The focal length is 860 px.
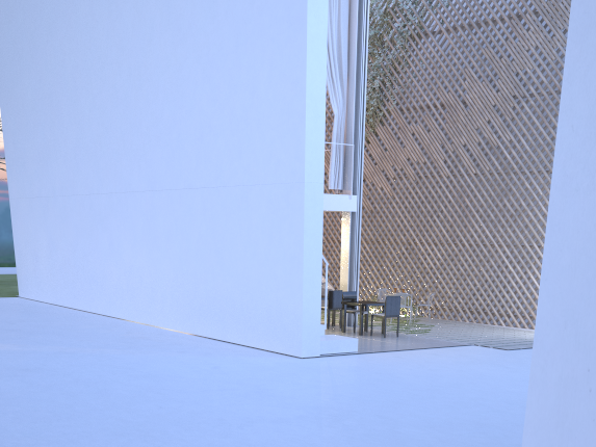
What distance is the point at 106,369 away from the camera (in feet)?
22.0

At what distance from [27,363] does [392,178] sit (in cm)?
641

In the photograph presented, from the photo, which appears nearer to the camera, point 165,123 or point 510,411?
point 510,411

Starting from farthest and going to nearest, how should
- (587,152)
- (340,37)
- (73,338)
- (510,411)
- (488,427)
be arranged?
(340,37) → (73,338) → (510,411) → (488,427) → (587,152)

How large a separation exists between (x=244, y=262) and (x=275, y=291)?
0.55m

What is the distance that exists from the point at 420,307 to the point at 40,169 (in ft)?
17.7

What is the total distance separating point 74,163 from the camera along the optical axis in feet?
38.0

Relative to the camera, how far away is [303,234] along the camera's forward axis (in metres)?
7.51

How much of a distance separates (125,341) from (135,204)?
2080 millimetres

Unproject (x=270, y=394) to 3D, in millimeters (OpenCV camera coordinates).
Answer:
(-183, 1071, 5738)

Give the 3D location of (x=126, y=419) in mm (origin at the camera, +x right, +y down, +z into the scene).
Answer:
(-982, 1049, 4858)

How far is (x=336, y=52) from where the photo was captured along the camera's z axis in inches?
402

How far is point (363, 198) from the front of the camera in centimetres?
1254

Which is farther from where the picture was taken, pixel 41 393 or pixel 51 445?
pixel 41 393

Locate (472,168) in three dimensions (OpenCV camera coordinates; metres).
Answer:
(2.07, -0.59, 11.16)

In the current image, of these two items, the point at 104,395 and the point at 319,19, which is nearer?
the point at 104,395

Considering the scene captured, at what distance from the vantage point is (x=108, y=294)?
35.7 feet

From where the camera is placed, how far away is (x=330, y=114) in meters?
13.1

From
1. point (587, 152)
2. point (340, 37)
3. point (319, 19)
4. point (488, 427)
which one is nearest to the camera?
point (587, 152)

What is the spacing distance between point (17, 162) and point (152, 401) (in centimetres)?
870

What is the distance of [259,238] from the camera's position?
317 inches

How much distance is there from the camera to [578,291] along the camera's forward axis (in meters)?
2.78

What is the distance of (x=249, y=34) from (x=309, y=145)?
1.20 metres
